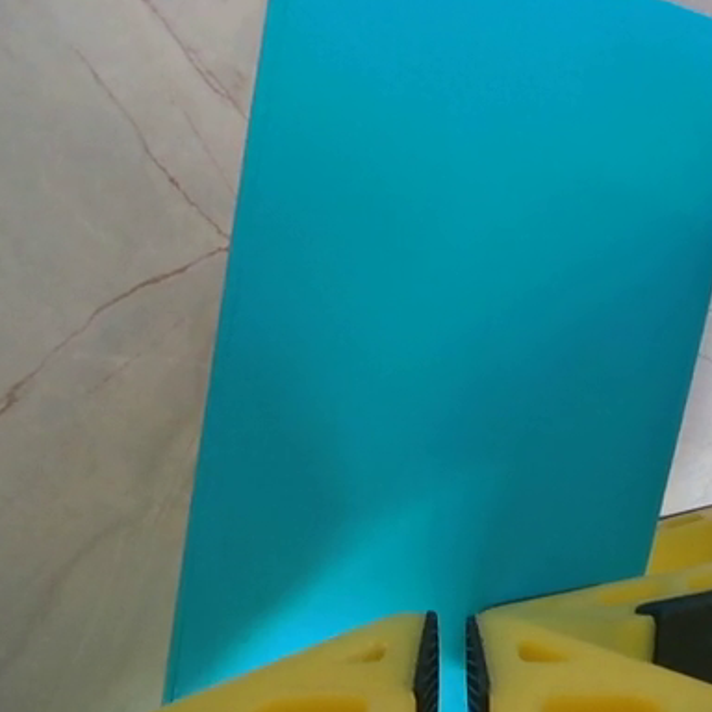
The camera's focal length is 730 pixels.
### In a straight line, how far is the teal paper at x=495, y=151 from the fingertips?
6.7 centimetres

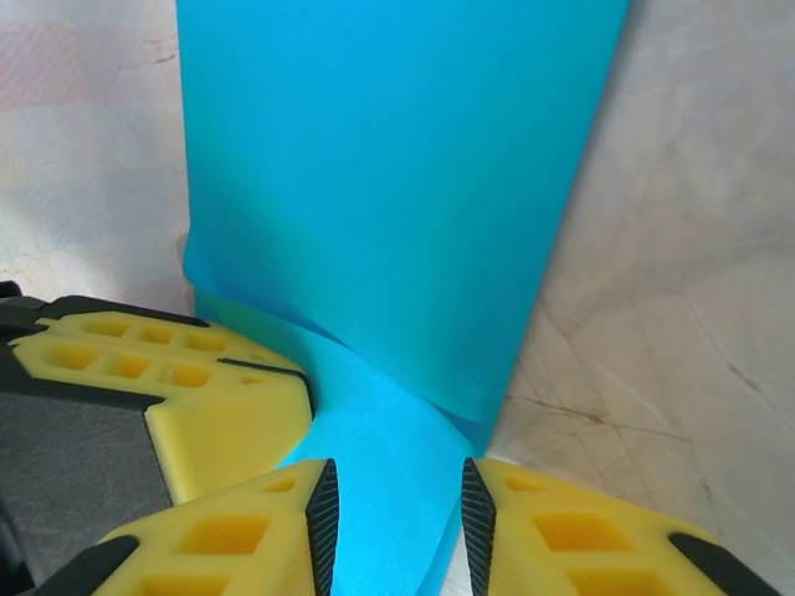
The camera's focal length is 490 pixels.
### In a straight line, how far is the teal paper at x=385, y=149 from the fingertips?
6.3 centimetres

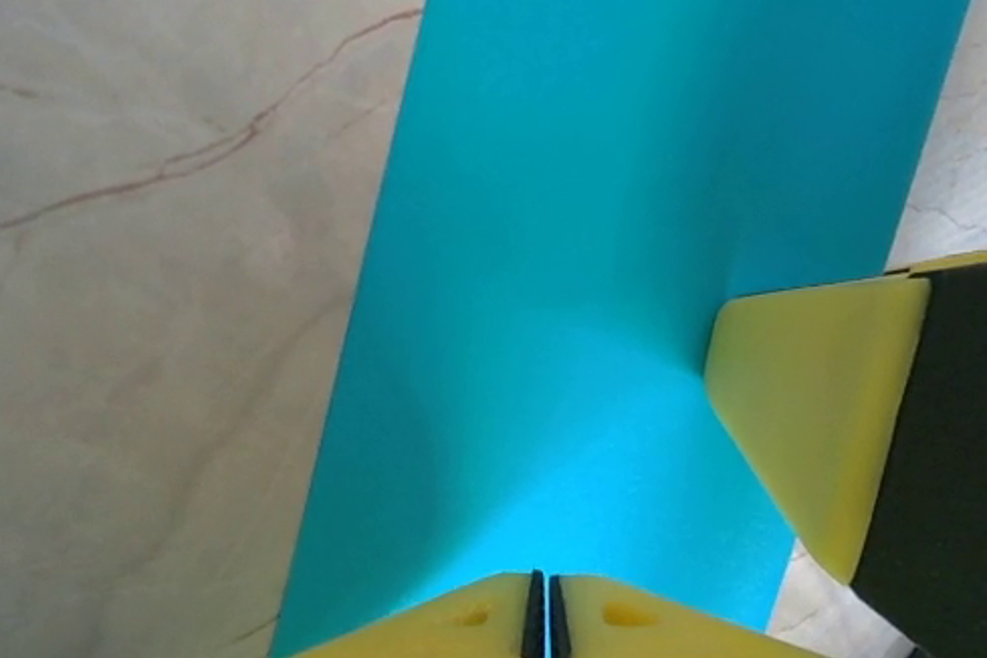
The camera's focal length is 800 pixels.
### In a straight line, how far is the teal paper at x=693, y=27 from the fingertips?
7.2 centimetres

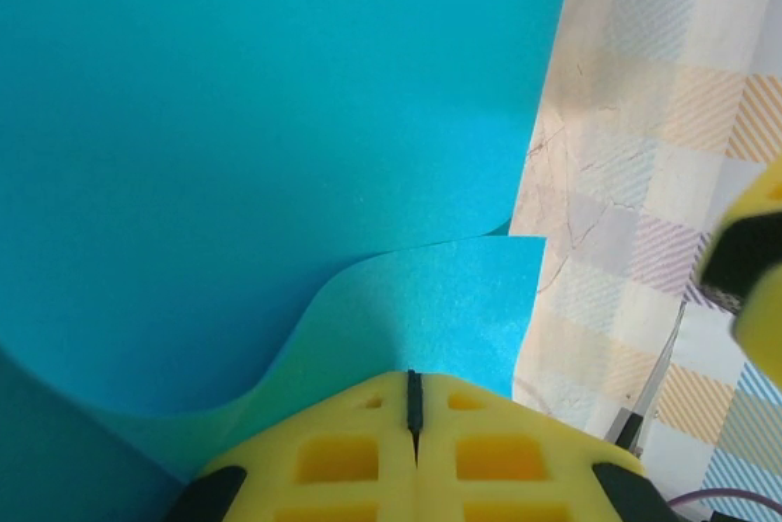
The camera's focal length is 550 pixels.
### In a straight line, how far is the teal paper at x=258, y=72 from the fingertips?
6.3 centimetres

